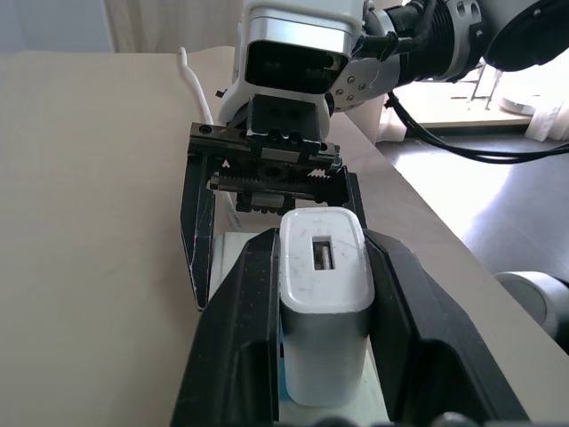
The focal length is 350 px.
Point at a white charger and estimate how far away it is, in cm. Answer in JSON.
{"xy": [325, 302], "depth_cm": 7.7}
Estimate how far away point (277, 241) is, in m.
0.091
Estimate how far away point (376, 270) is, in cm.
8.2
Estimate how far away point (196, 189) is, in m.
0.156
